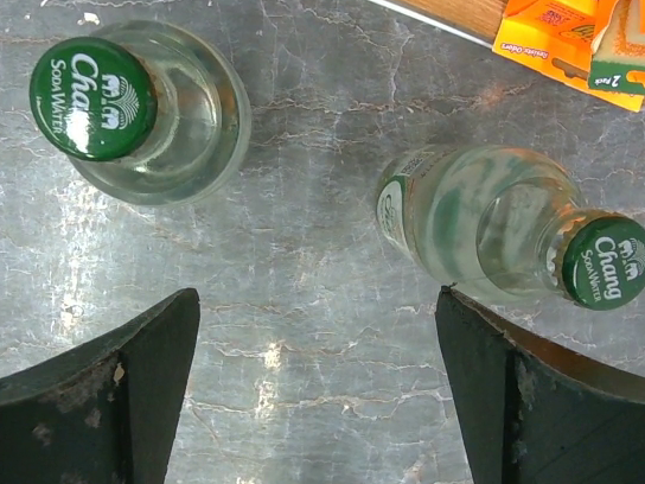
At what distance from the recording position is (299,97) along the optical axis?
26.8 centimetres

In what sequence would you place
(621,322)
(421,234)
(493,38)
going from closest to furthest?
(421,234)
(493,38)
(621,322)

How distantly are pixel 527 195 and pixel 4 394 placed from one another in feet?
0.485

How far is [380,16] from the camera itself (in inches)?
10.41

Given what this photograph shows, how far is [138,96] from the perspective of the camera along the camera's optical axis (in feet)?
0.333

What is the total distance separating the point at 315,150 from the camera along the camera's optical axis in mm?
275

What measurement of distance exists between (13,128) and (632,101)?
358 mm

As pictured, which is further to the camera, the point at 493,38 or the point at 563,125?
the point at 563,125

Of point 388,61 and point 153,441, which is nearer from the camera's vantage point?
point 153,441

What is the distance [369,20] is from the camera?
0.867ft

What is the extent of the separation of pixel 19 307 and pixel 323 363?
18.7cm

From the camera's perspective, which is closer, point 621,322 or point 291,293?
point 291,293

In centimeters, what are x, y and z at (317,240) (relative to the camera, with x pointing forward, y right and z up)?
(28.6, -0.3, 0.1)

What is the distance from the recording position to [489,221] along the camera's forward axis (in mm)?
158

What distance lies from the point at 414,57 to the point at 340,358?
0.192 m

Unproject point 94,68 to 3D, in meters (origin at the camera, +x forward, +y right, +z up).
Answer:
(0.099, -0.049, 0.037)

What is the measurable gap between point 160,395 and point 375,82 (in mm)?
217

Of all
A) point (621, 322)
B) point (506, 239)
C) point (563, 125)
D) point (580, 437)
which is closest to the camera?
point (580, 437)

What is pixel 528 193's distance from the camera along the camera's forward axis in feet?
0.502

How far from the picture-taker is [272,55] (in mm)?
261

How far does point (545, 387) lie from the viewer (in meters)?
0.079

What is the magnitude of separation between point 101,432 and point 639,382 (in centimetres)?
9.4

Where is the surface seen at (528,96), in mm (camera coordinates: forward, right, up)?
(284, 127, 90)
